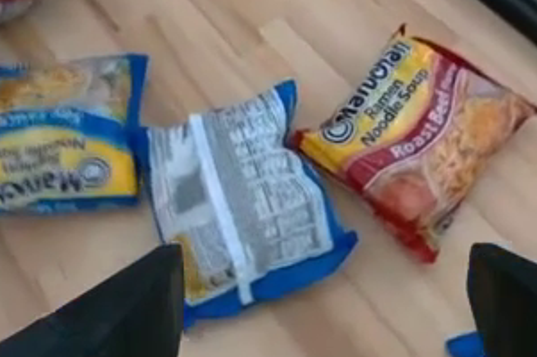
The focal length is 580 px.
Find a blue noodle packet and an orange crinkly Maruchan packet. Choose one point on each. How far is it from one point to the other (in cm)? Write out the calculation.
Blue noodle packet: pixel (238, 195), depth ≈ 33.6 cm
Orange crinkly Maruchan packet: pixel (409, 141), depth ≈ 36.1 cm
Difference in the image plane ≈ 11.0 cm
Depth difference = 36.1 - 33.6 = 2.5 cm
Total distance = √(difference in the image plane² + depth difference²) = √(11.0² + 2.5²) = 11.3 cm
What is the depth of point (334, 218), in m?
0.337
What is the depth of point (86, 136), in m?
0.375
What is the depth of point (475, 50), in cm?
43.4
